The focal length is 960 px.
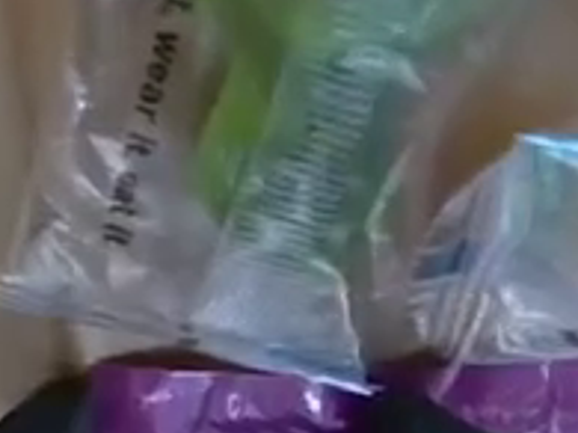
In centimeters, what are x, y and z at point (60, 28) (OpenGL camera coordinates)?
(-1.8, 1.5, -7.6)

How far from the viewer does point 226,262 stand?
8.8cm

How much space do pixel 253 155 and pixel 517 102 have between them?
2.5cm

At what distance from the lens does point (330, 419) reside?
106 mm

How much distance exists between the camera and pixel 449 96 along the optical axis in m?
0.085

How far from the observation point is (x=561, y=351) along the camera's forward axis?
4.17 inches

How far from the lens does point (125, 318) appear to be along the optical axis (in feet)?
0.304

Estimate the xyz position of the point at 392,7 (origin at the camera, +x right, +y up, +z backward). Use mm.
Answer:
(8, 16, -78)

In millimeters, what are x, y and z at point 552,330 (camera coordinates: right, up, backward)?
(26, -12, -101)

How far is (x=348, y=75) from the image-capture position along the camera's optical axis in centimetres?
7.9

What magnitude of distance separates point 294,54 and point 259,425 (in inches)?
1.74

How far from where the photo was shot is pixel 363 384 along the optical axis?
0.104 m

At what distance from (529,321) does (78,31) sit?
0.173ft

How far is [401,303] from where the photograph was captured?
0.098 metres

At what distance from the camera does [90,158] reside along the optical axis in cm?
8.3
